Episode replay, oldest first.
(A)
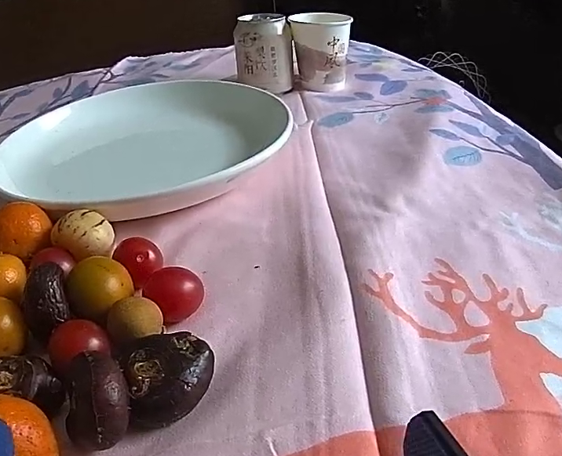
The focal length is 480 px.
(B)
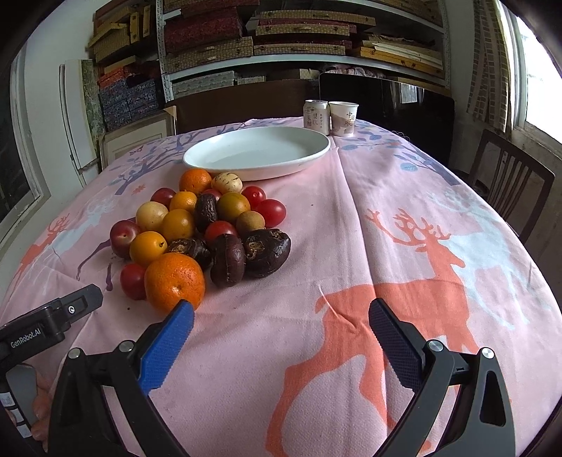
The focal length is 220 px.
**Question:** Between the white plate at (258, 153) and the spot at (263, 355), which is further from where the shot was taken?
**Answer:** white plate at (258, 153)

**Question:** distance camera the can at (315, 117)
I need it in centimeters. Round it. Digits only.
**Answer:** 44

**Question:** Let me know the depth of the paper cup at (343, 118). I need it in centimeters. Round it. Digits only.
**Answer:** 44

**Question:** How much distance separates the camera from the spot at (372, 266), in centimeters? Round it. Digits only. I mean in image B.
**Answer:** 17

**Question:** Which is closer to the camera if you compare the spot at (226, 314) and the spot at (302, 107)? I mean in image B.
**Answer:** spot at (226, 314)

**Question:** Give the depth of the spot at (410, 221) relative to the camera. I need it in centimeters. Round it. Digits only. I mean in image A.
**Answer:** 31

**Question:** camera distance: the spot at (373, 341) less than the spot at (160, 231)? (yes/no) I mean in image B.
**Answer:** yes

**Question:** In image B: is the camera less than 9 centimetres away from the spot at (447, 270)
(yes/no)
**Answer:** no

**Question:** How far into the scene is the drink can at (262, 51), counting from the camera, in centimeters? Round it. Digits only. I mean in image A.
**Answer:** 51

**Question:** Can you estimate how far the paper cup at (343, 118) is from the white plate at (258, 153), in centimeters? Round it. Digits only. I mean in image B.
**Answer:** 23

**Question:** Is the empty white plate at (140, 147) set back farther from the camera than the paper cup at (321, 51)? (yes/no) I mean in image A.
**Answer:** no

